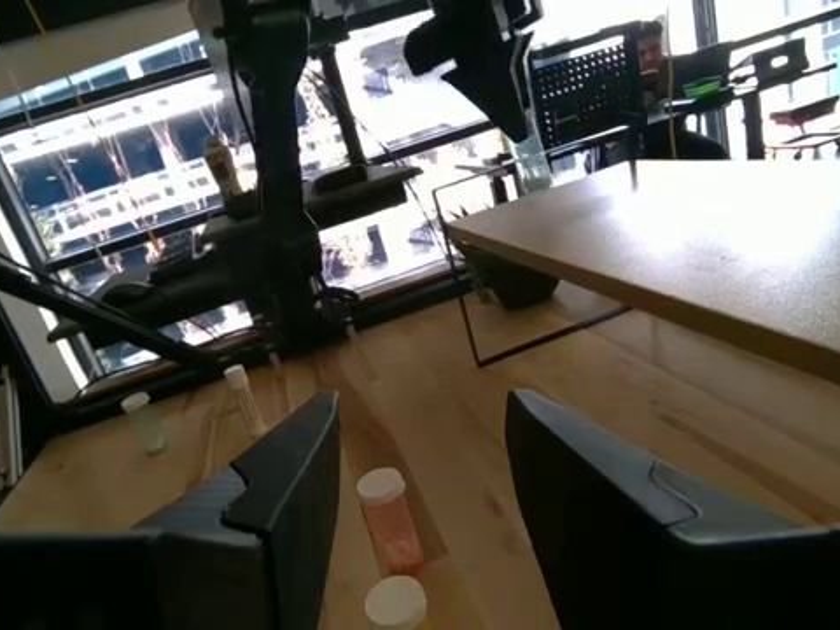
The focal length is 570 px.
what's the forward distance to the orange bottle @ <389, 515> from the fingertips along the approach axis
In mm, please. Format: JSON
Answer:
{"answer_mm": 168}
